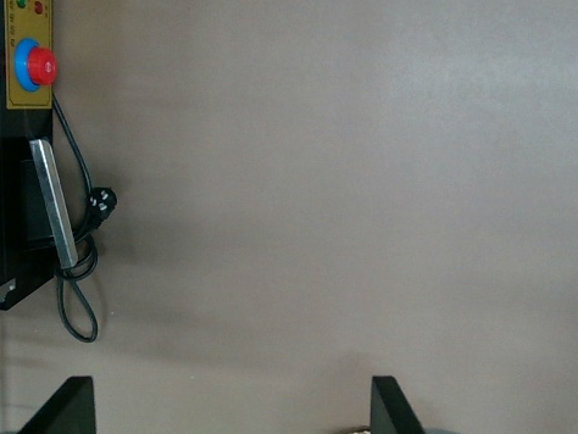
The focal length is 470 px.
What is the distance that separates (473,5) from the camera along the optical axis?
550mm

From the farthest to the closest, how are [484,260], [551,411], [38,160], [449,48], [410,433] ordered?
[551,411] → [484,260] → [449,48] → [38,160] → [410,433]

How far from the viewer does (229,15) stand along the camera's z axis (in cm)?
56.2

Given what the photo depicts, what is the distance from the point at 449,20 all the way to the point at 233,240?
1.242ft

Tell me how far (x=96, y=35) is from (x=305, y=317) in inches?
17.68

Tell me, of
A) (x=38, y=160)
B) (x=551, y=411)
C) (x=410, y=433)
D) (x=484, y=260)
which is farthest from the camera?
(x=551, y=411)

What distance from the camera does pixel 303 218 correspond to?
616mm

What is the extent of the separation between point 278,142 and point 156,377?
380 millimetres

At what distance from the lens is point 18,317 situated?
66.9 cm

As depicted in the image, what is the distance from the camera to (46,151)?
0.524 m

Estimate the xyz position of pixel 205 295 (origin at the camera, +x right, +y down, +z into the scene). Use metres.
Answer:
(-0.114, 0.107, 0.646)

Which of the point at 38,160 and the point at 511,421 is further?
the point at 511,421

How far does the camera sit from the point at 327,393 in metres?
0.676

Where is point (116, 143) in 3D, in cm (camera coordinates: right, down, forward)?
(-22.2, -9.5, 60.2)

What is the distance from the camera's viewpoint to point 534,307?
636mm

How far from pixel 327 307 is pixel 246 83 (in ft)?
1.026

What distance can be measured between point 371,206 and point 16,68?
1.428 ft

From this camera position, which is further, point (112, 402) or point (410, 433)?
point (112, 402)

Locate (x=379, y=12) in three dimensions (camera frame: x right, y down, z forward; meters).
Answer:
(0.107, -0.241, 0.556)

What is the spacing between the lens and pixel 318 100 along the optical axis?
580 millimetres

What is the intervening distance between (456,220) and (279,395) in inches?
13.68

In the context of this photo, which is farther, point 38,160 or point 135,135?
point 135,135

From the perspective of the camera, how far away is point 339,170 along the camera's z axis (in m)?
0.599
